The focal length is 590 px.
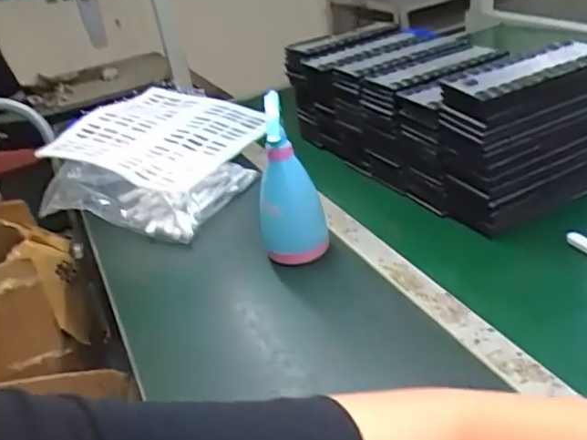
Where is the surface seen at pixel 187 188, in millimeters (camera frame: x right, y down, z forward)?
(-159, -48, 884)

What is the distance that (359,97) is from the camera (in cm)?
85.5

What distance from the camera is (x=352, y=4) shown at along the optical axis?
234.3 centimetres

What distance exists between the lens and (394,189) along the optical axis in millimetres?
854

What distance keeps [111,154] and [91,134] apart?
7.8cm

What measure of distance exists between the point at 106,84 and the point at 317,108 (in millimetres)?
860

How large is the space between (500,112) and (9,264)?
753 mm

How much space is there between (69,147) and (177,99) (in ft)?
0.750

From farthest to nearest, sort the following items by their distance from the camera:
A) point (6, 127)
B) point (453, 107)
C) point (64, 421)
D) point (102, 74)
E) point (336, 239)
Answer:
point (102, 74) → point (6, 127) → point (336, 239) → point (453, 107) → point (64, 421)

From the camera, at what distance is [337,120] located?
0.941 m

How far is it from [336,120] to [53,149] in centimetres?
44.9

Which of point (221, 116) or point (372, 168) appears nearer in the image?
point (372, 168)

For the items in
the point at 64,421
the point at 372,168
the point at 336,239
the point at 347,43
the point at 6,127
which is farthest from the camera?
the point at 6,127

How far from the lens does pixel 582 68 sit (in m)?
0.686

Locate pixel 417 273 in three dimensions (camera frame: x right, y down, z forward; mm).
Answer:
(141, 61, 669)

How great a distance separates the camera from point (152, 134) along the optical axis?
974 mm

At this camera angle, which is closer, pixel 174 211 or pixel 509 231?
pixel 509 231

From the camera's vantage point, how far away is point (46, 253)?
1051mm

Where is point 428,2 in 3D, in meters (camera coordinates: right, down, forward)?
(0.468, -0.754, 2.045)

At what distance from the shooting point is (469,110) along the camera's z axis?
667 millimetres

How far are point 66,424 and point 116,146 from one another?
31.23 inches

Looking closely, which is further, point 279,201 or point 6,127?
point 6,127

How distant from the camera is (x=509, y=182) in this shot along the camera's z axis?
0.697m
